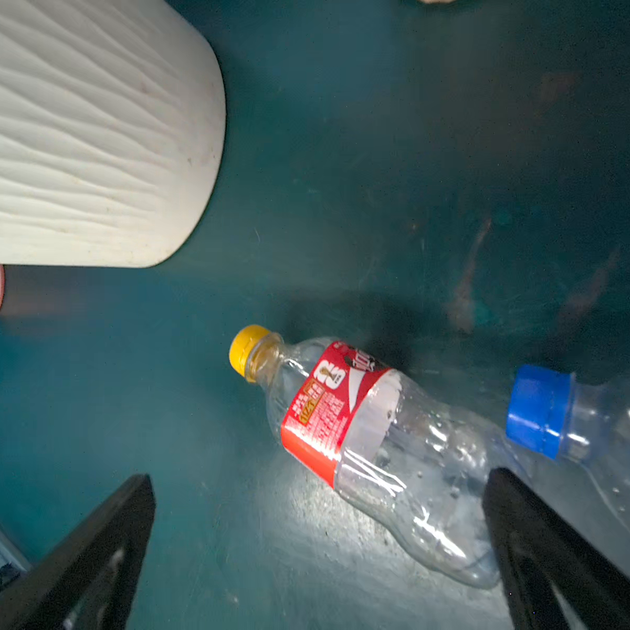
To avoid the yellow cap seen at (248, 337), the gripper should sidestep right.
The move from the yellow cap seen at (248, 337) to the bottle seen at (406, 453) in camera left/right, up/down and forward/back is 76 millimetres to the right, 36 millimetres down and 66 millimetres back.
